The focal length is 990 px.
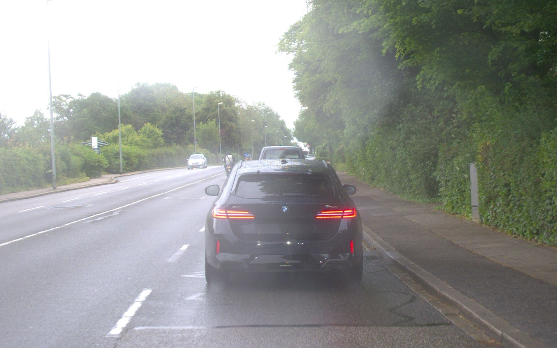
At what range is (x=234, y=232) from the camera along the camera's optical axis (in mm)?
10640

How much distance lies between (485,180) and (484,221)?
1.01 m

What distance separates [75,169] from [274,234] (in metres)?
53.2

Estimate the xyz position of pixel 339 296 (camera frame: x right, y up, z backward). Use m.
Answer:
(0.68, -1.35, -10.74)

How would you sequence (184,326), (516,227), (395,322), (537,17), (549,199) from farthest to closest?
(516,227) > (549,199) > (537,17) > (395,322) > (184,326)

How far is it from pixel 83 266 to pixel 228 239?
3.92 m

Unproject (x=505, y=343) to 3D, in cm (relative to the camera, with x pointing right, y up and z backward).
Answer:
(186, -139, -807)

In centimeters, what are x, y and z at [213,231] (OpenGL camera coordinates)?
(-68, -66, -1074)

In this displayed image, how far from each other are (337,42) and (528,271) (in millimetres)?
22394

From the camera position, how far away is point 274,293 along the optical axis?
10.7m

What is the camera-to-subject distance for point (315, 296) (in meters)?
10.8

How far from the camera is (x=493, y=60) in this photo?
1972 centimetres

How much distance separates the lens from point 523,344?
25.3 ft

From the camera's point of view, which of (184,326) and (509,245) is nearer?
(184,326)

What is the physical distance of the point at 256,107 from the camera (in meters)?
10.8

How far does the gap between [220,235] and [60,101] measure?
4341 centimetres

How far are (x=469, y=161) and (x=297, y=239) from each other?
34.7ft

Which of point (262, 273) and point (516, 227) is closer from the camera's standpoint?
point (262, 273)

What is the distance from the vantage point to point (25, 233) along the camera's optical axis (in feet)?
66.5

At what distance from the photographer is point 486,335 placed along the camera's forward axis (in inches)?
342

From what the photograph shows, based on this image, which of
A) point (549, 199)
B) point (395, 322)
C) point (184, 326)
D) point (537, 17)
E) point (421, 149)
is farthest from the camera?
point (421, 149)

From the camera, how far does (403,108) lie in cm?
2894

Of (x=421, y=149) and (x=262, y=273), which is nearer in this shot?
(x=262, y=273)
